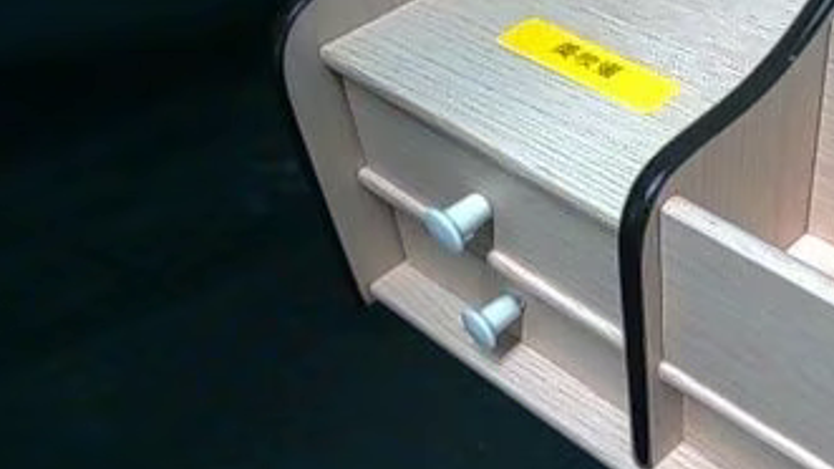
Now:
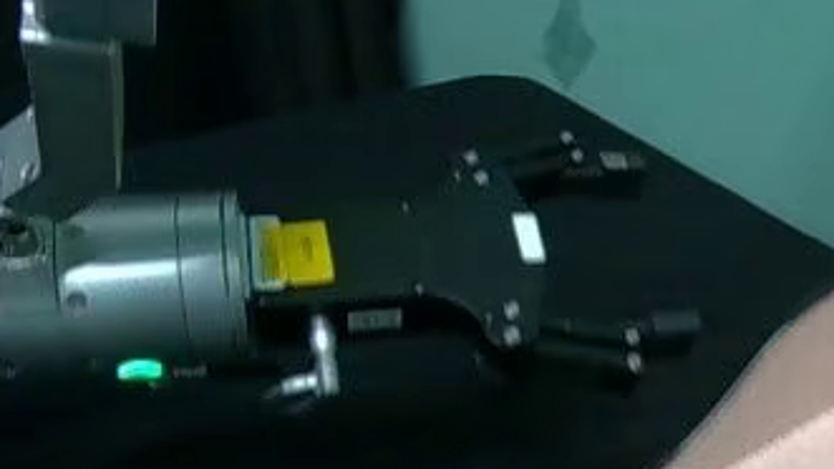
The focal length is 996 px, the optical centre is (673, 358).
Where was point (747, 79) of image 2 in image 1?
out of view
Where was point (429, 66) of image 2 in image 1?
out of view
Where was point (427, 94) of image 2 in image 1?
out of view
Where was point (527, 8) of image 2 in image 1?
out of view
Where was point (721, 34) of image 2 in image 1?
out of view
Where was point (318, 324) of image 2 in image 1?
out of view
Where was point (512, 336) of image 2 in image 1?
out of view
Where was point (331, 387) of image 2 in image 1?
out of view
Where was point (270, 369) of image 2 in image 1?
out of view
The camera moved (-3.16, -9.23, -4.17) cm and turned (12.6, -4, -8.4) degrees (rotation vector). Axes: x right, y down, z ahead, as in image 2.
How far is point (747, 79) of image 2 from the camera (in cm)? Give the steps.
Match in image 1: out of view, so can't triangulate
Depth ≈ 65.1 cm
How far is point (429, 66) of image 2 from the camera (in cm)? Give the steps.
Match in image 1: out of view, so can't triangulate
Depth ≈ 98.8 cm
